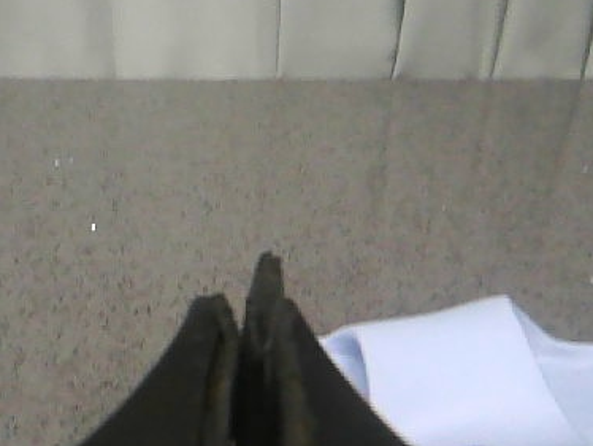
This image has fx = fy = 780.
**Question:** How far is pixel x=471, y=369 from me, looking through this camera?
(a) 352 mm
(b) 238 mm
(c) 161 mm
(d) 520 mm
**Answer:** a

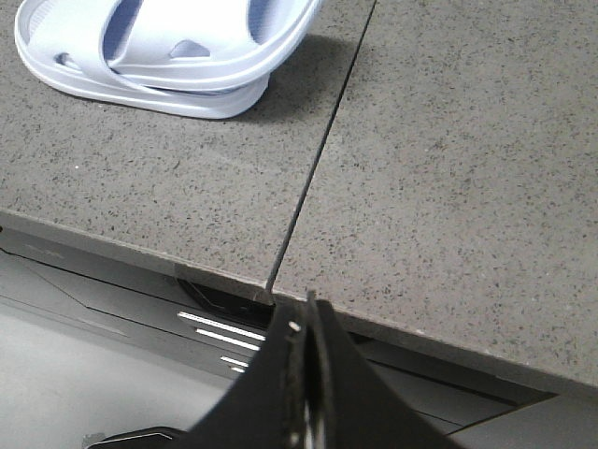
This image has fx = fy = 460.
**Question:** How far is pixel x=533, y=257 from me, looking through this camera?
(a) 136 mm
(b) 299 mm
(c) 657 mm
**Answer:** b

